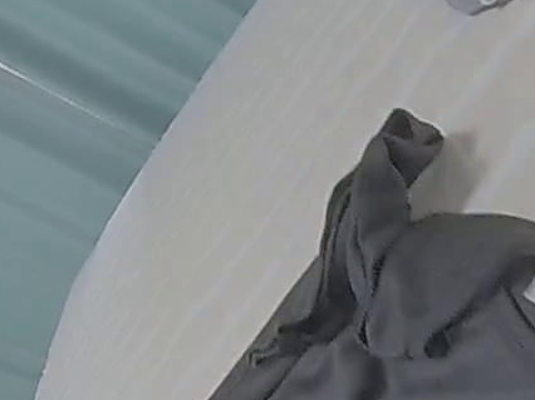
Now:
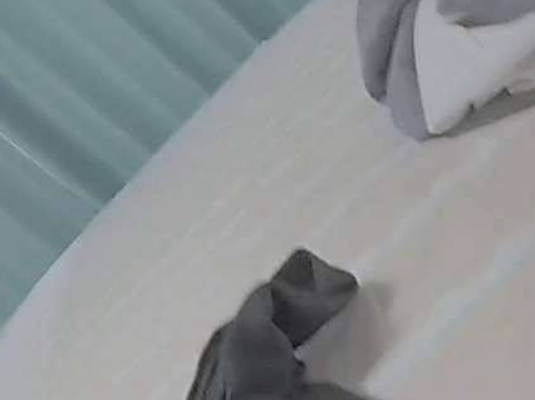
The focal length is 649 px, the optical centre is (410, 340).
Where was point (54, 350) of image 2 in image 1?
[149, 269]
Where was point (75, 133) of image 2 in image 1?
[119, 74]
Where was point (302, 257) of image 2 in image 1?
[399, 115]
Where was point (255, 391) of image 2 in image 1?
[380, 224]
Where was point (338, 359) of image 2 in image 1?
[437, 196]
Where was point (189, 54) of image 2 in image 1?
out of view
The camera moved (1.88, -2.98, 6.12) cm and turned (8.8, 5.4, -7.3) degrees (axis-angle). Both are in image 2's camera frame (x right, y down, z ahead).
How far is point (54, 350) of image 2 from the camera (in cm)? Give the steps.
Match in image 1: (149, 269)
Lens distortion: too large to triangulate
Depth by eye ~ 72.1 cm
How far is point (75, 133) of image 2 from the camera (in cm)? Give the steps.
Match in image 1: (119, 74)
Lens distortion: too large to triangulate
Depth by eye ~ 143.4 cm
